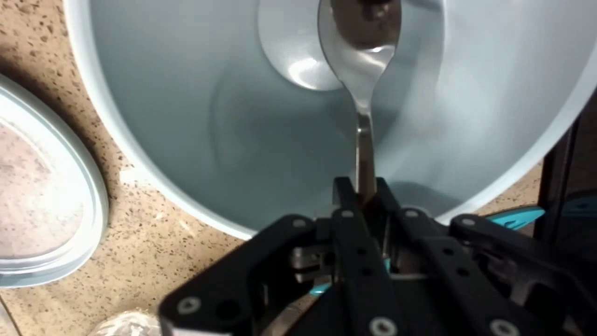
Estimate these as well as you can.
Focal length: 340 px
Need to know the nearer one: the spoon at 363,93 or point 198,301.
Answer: Point 198,301
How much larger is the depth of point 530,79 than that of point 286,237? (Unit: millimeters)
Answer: 33 mm
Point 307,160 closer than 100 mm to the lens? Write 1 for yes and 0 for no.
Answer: 0
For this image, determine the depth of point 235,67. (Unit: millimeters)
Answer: 180 mm
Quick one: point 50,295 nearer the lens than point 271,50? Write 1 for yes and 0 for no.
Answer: 0
